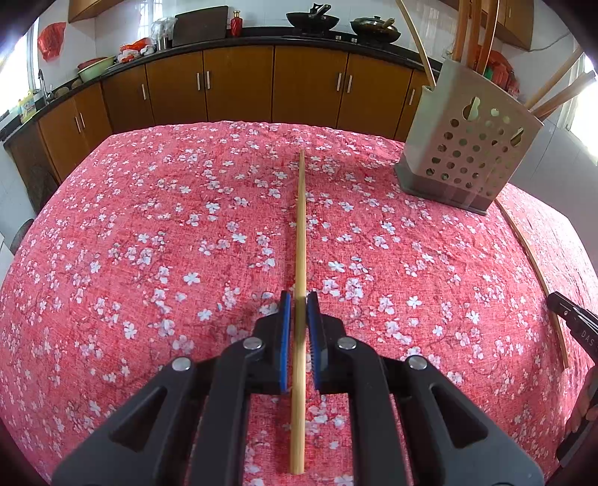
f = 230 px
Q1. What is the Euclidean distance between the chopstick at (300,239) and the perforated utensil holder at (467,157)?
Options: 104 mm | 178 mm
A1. 178 mm

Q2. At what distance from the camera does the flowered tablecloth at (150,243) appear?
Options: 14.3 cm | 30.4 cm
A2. 14.3 cm

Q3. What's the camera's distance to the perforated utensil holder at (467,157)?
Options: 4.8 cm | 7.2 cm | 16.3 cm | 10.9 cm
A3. 16.3 cm

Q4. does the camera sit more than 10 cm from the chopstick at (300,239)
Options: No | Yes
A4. Yes

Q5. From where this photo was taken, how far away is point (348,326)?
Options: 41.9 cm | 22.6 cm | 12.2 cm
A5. 12.2 cm

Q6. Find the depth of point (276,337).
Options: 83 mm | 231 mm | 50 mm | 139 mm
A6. 83 mm

